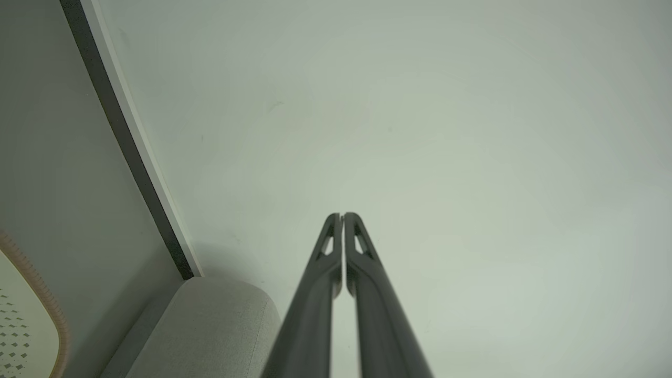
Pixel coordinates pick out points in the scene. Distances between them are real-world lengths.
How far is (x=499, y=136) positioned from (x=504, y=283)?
523 mm

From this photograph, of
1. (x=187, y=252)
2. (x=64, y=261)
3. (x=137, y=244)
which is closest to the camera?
(x=64, y=261)

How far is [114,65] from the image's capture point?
1.574 feet

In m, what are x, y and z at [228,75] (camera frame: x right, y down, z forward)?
(-0.211, -0.245, 0.499)

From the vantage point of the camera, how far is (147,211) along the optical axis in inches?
26.31

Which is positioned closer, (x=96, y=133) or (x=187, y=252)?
(x=96, y=133)

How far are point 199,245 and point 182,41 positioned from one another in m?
0.54

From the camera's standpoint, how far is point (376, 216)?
685mm

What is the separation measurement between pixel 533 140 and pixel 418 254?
0.41 meters

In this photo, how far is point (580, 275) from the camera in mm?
789

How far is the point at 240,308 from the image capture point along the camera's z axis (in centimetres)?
61.1

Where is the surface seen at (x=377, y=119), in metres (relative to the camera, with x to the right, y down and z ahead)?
(0.089, -0.170, 0.544)

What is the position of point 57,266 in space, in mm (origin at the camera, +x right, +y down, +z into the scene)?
(-511, 124, 442)

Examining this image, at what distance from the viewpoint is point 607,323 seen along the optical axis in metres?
0.95

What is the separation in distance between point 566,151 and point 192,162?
34.34 inches

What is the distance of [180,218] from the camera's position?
0.70 m

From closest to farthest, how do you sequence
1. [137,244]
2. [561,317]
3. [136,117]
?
[136,117] < [137,244] < [561,317]

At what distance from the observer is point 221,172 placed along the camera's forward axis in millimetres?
620

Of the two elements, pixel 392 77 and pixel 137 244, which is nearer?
pixel 392 77

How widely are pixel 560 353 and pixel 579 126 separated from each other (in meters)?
1.09

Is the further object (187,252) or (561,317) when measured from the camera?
(561,317)

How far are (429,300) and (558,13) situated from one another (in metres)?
0.81

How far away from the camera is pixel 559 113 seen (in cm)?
52.2
